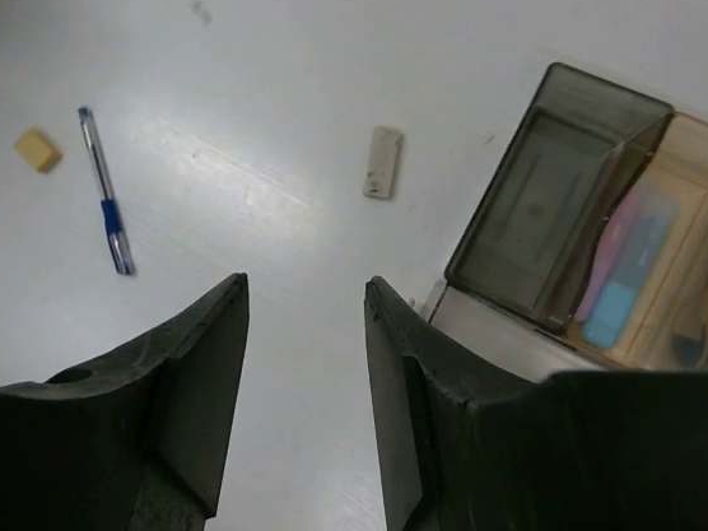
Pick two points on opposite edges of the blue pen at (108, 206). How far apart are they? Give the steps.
Physical span ~ 14.8 cm
Opposite edges: (81, 107), (127, 274)
Span in pixels = sqrt((127 - 81)**2 + (274 - 107)**2) = 173 px
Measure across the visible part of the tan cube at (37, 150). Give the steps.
Physical span ~ 3.8 cm
Opposite edges: (21, 134), (53, 166)
Span in pixels = sqrt((53 - 21)**2 + (166 - 134)**2) = 45 px
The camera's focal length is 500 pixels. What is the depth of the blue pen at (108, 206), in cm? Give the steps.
Depth = focal length * physical span / span in pixels = 500 * 14.8 / 173 = 42.8 cm
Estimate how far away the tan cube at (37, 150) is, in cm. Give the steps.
Depth = focal length * physical span / span in pixels = 500 * 3.8 / 45 = 42.2 cm
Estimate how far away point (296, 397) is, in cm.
38.2
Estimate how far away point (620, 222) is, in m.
0.350
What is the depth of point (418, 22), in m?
0.399
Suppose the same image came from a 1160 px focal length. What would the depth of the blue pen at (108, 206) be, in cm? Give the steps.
Depth = focal length * physical span / span in pixels = 1160 * 14.8 / 173 = 99.2 cm
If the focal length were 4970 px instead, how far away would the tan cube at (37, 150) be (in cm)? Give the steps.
Depth = focal length * physical span / span in pixels = 4970 * 3.8 / 45 = 419.7 cm
